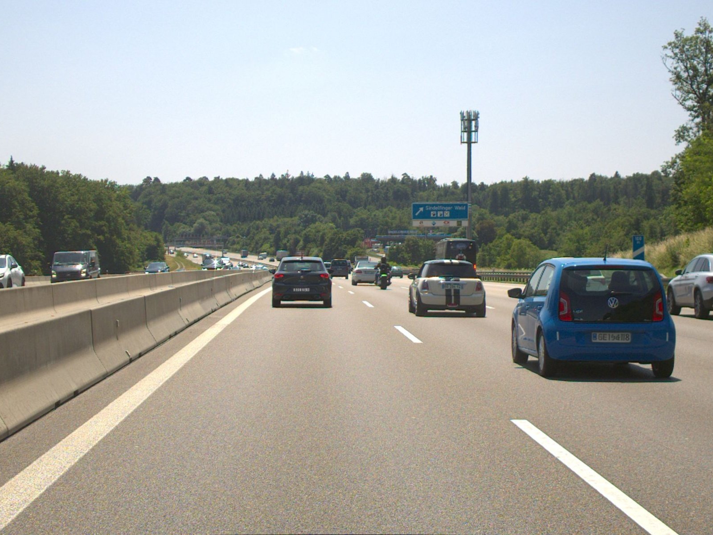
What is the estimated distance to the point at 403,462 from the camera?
433 inches

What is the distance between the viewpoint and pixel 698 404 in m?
15.5

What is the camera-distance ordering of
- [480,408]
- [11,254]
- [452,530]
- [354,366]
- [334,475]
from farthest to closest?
[11,254]
[354,366]
[480,408]
[334,475]
[452,530]

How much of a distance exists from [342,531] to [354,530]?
0.07m

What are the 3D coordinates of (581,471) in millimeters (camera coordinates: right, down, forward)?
(1558, 1401, 10626)

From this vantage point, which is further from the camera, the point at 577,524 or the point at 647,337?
the point at 647,337

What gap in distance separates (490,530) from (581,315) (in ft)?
29.7

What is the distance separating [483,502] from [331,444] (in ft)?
9.21

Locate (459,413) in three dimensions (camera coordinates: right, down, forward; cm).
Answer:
(97, 137, 1435)

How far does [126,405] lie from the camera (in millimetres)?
14907

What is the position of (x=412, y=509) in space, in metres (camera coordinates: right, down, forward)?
(0.33, 1.42, 9.03)

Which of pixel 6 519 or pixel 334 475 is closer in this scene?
pixel 6 519

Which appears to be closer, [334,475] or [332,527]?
[332,527]

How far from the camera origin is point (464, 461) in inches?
435

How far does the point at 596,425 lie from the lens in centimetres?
1338

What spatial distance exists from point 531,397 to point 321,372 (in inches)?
154

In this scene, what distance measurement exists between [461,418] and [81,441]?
145 inches

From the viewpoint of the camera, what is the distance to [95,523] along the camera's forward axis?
8463 millimetres

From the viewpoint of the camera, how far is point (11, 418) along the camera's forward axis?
12.1m

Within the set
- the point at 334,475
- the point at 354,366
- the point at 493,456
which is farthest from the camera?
the point at 354,366

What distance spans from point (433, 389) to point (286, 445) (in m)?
5.09

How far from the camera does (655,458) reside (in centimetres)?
1135

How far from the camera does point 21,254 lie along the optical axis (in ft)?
186
